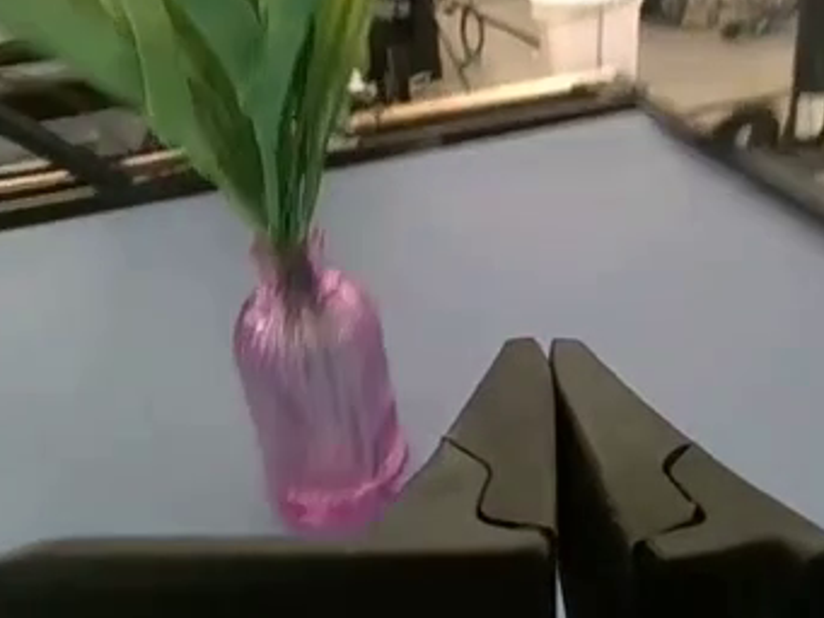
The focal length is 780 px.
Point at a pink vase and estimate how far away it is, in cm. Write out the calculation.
Pixel: (308, 341)
Endpoints: (248, 398), (388, 368)
Size in pixels = √((388 − 248)² + (398 − 368)²) = 143 px
Physical size ≈ 5.7 cm
Depth = focal length × physical size / size in pixels = 780 × 5.7 / 143 = 31.1 cm
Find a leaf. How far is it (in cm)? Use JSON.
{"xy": [18, 3], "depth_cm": 20.6}
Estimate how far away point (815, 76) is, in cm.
268.7
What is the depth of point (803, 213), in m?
0.558
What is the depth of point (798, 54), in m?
2.677
